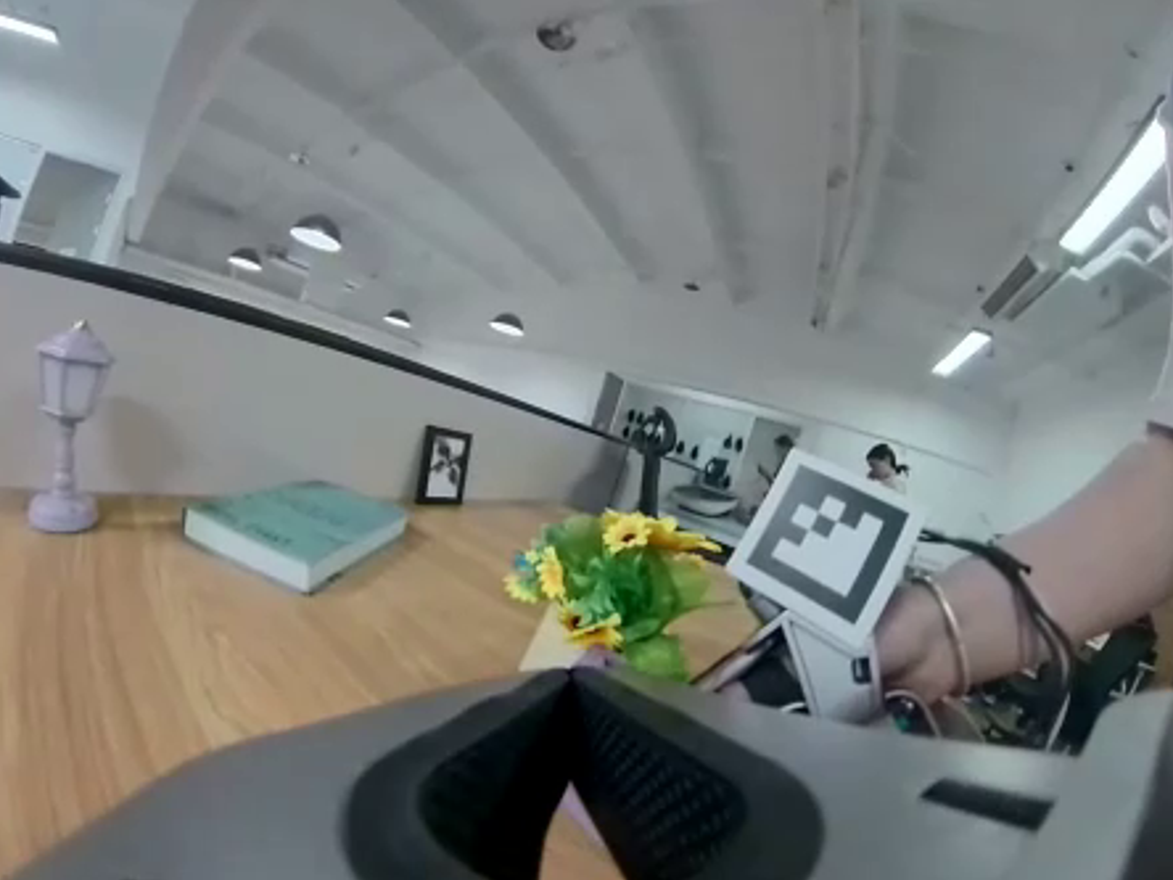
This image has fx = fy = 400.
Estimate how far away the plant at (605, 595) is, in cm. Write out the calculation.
Actual size ≈ 9.7 cm
Edge pixels: (591, 646), (630, 514)
Size in pixels = sqrt((630 - 591)^2 + (646 - 514)^2) = 138 px
Distance = focal length * actual size / size in pixels = 400 * 9.7 / 138 = 28.1 cm
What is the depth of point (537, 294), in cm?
602.5
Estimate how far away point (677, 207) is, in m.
3.564
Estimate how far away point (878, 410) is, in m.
4.405
